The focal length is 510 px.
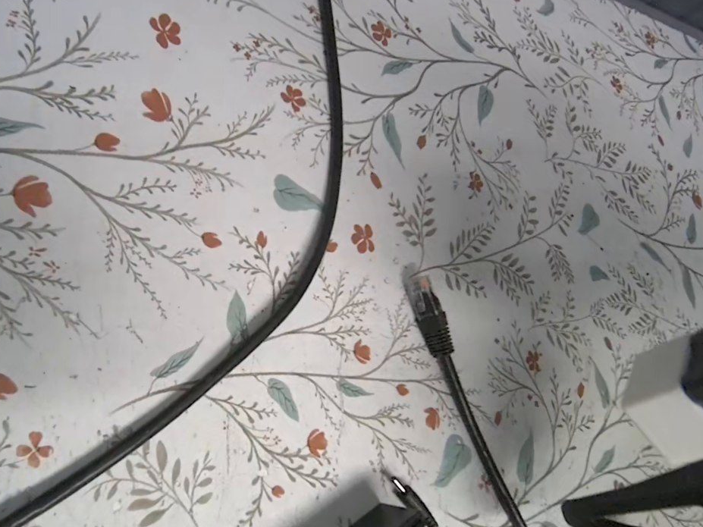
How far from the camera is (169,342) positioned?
0.21 meters

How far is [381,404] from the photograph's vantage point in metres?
0.27

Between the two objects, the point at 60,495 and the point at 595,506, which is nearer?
the point at 60,495

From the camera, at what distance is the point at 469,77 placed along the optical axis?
397 mm

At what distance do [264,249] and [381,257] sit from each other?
7.6 centimetres

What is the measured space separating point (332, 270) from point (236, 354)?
7.7 cm

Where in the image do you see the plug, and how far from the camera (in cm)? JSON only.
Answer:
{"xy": [427, 305], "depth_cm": 30.1}

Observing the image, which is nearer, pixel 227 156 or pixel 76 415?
pixel 76 415

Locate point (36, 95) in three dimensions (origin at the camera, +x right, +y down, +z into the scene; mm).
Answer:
(-135, -69, 205)

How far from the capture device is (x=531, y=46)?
0.46 metres

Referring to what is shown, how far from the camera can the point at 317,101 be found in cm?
30.5

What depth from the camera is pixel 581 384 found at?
1.254 feet

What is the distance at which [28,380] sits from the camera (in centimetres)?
17.1

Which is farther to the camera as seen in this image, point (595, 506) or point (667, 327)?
point (667, 327)

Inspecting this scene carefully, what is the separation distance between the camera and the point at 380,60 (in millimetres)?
347

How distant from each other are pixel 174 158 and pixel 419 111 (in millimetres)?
175

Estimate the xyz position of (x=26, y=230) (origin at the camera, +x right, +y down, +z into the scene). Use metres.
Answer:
(-0.131, -0.014, 0.186)

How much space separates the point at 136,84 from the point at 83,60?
25 mm
